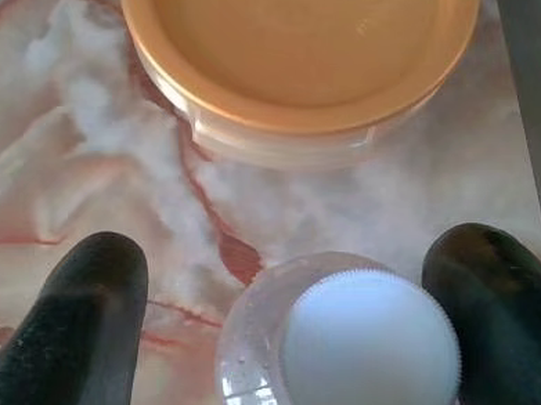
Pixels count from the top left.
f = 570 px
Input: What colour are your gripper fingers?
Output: Black
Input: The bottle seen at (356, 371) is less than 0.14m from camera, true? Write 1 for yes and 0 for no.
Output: 1
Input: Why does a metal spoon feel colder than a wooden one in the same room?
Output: Metal conducts heat away from your hand faster than wood does.
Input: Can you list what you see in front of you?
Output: I see a clear bottle with a white cap, a tub with an orange lid, a marble-patterned surface and my two gripper fingers.
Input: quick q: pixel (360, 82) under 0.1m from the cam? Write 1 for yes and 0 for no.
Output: 0
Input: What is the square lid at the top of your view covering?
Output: The lid there is round, not square, and it covers a see-through container.
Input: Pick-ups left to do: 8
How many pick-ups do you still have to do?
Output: 8 pick-ups
